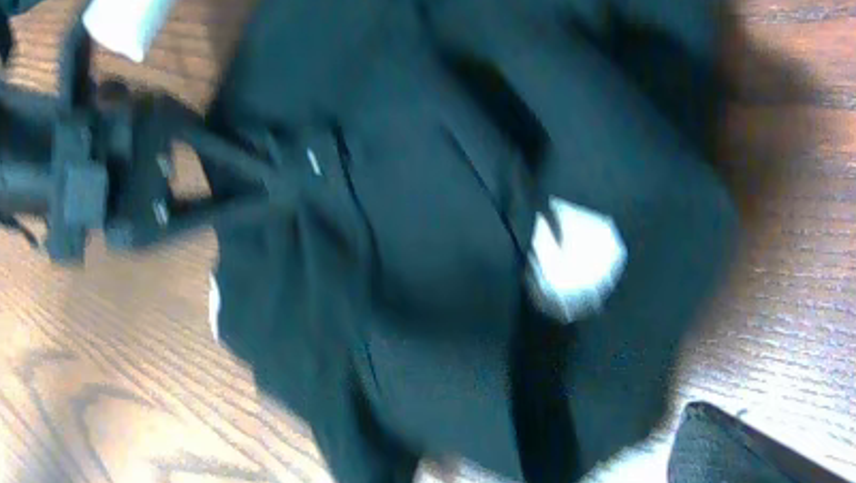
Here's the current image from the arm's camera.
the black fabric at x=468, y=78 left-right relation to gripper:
Right
